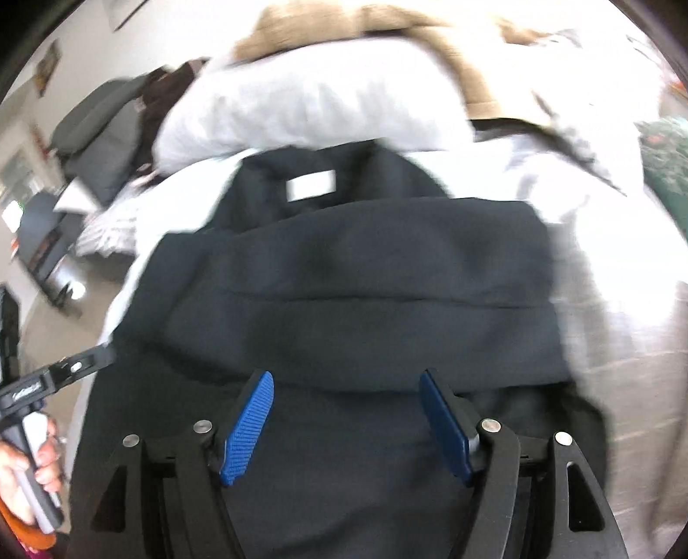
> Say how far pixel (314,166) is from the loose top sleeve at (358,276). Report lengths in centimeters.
Roughly 23.4 centimeters in a straight line.
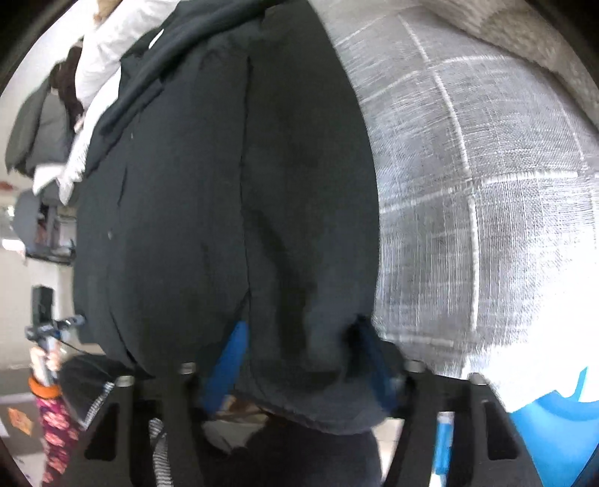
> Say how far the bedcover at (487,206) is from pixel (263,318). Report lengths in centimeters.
Roughly 11.6 centimeters in a straight line.
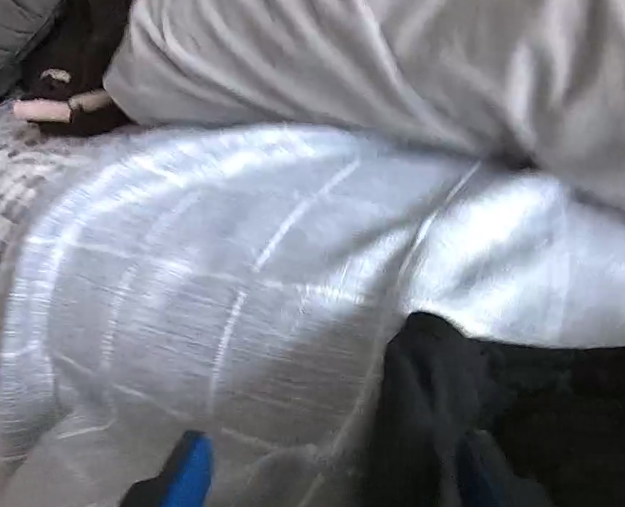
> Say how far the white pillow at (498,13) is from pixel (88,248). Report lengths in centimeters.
Roughly 25.7 centimeters in a straight line.
